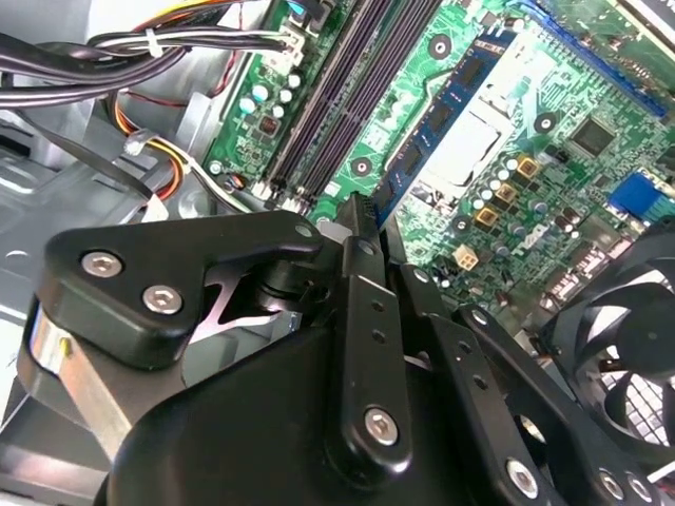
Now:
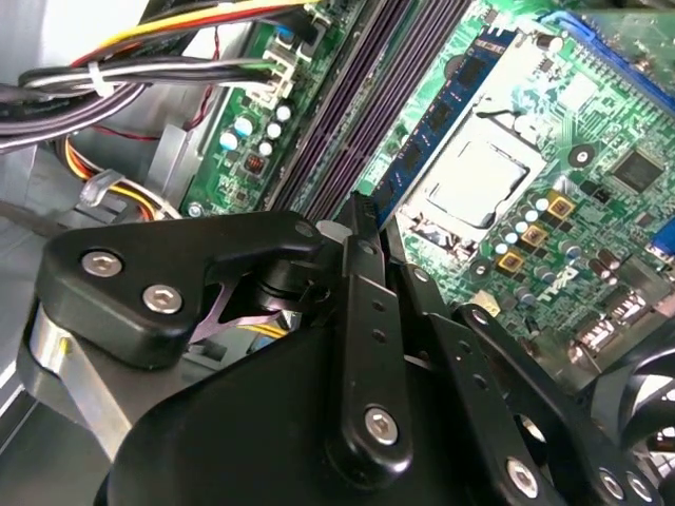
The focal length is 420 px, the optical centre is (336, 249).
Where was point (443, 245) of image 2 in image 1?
[429, 201]
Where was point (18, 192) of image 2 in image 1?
[76, 139]
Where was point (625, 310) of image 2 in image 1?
[588, 263]
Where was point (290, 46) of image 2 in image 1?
[301, 24]
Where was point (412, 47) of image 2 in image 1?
[401, 27]
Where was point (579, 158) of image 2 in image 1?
[543, 125]
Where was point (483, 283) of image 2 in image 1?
[464, 237]
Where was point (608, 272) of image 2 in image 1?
[570, 226]
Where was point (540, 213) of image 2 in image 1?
[511, 173]
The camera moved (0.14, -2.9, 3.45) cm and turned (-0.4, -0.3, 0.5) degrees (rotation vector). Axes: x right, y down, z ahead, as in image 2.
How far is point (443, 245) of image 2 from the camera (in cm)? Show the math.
Same point in image 1: (429, 201)
Lens distortion: small
Without the rotation = (429, 201) rotated by (0.4, 0.3, -0.5) degrees = (431, 197)
Parallax in y = 197 − 245 = -48 px
Pixels from centre = 197 − 249 = -52 px
Depth = (focal length × move down − pixels from centre × move ahead) ÷ parallax = (420 × (-2.9) − (-52) × 3.45) ÷ (-48) = (-1218 − (-179.4)) ÷ (-48) = -1038.6 ÷ (-48) = 21.6 cm
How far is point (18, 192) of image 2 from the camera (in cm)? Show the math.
Same point in image 1: (76, 139)
Lens distortion: small
Without the rotation = (76, 139) rotated by (0.4, 0.3, -0.5) degrees = (78, 138)
Parallax in x = 78 − 18 = 60 px
Pixels from centre = 78 − 336 = -258 px
Depth = (focal length × move right − pixels from centre × move ahead) ÷ parallax = (420 × 0.14 − (-258) × 3.45) ÷ 60 = (58.8 − (-890.1)) ÷ 60 = 948.9 ÷ 60 = 15.8 cm
